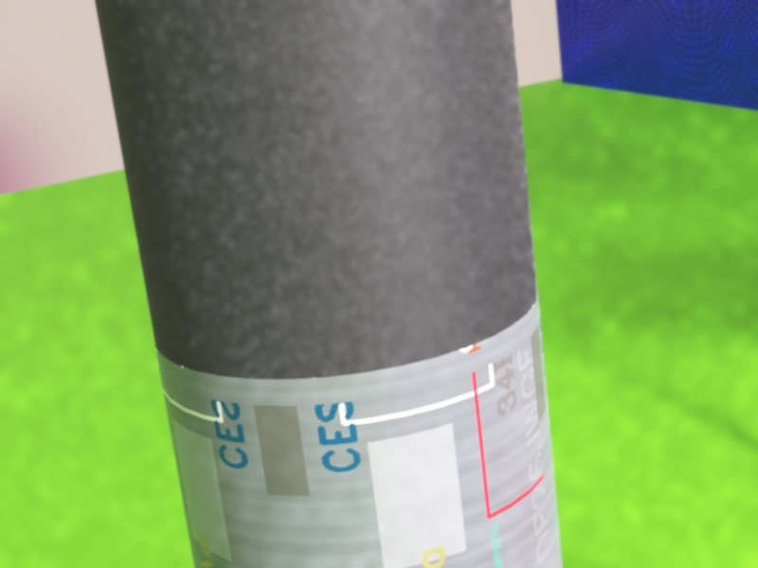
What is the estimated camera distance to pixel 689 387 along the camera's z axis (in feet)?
7.324

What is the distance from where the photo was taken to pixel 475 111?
0.886ft

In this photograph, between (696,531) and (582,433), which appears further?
(582,433)

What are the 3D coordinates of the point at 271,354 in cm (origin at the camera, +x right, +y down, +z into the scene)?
(-2.1, 1.4, 27.2)

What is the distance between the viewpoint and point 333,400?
0.272 meters

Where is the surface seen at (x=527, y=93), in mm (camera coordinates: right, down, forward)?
(571, -735, 5232)

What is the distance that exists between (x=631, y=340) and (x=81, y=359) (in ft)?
3.605

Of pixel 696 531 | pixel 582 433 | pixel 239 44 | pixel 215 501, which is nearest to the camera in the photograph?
pixel 239 44

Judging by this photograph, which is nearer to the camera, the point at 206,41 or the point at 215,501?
the point at 206,41

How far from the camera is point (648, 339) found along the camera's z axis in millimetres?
2473

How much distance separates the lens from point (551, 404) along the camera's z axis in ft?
7.325

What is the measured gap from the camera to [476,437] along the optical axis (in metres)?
0.283

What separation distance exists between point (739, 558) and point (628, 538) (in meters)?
0.148

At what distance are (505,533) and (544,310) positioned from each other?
7.951ft

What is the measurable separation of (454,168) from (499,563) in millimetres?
88

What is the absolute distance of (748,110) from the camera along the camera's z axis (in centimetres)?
439.6

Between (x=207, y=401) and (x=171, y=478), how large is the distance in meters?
1.889

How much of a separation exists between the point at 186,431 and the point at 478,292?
0.233 ft

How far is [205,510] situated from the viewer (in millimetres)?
298

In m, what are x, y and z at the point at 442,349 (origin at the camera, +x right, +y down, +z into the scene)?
(0.013, 0.013, 0.275)

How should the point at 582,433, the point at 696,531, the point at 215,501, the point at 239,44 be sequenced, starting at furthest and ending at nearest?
the point at 582,433 → the point at 696,531 → the point at 215,501 → the point at 239,44

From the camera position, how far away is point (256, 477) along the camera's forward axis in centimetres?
28.3
